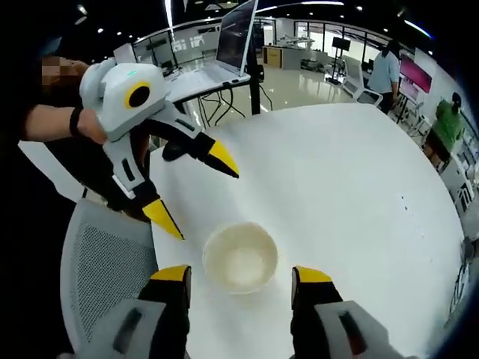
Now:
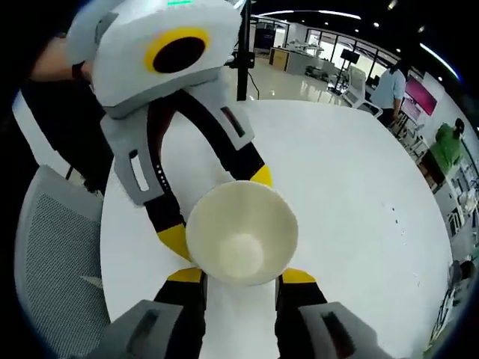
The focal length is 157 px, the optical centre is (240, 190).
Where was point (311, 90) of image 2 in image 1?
[309, 82]
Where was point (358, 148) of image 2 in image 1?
[364, 145]
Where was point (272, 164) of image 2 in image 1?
[297, 173]
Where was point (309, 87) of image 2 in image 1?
[307, 81]
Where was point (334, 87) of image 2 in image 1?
[331, 77]
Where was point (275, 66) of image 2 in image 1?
[271, 64]
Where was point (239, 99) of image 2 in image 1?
[254, 112]
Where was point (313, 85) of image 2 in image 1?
[310, 78]
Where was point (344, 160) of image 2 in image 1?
[353, 160]
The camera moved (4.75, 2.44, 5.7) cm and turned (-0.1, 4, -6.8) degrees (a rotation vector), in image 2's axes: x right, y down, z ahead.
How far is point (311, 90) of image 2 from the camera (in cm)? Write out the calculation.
In image 1: (309, 82)
Lens distortion: too large to triangulate
Estimated depth ≈ 264.7 cm
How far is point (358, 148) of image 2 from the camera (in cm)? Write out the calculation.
In image 1: (364, 145)
Lens distortion: too large to triangulate
Estimated depth ≈ 36.2 cm
